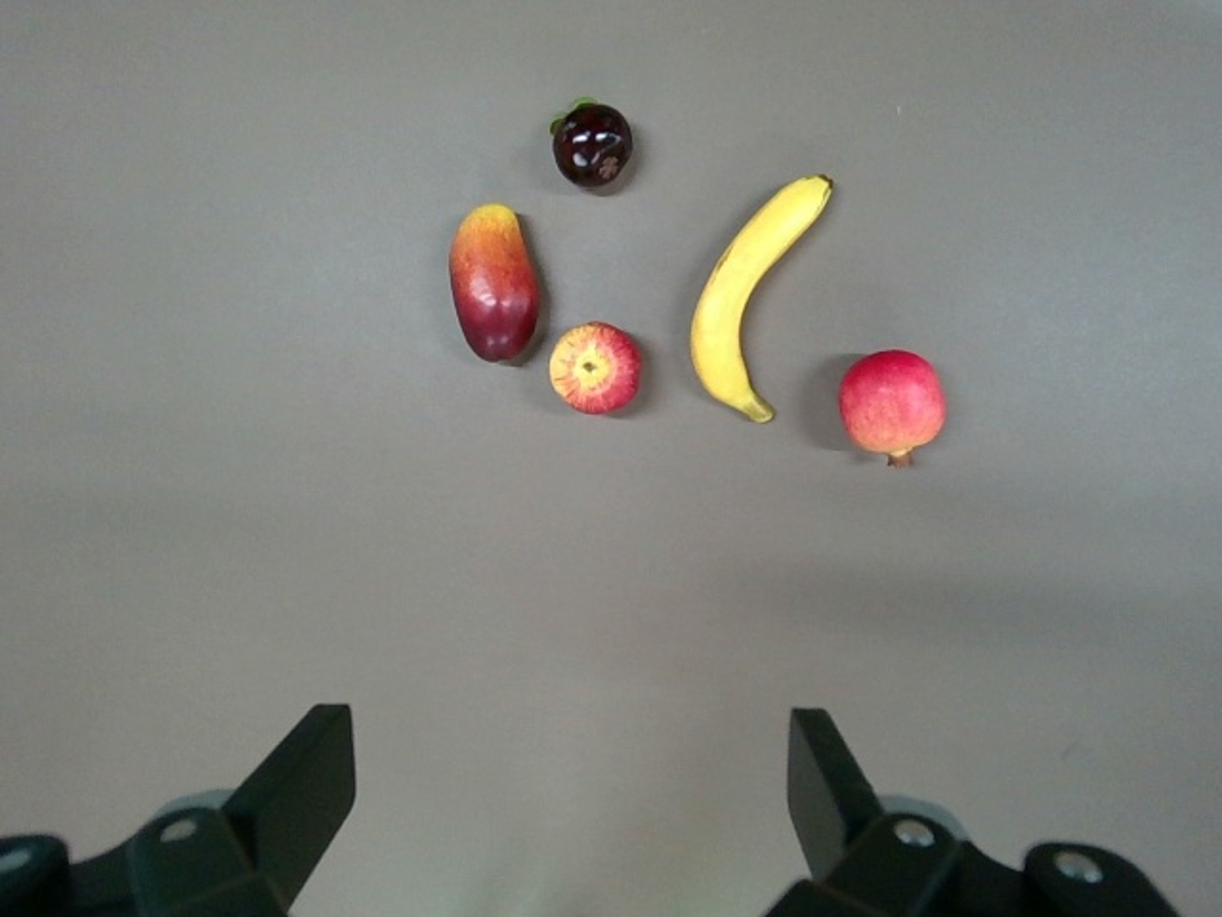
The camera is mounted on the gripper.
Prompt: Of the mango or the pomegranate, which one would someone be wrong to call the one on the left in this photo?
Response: The pomegranate

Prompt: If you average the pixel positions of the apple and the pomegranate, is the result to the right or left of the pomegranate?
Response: Left

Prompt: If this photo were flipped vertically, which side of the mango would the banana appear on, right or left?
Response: Right

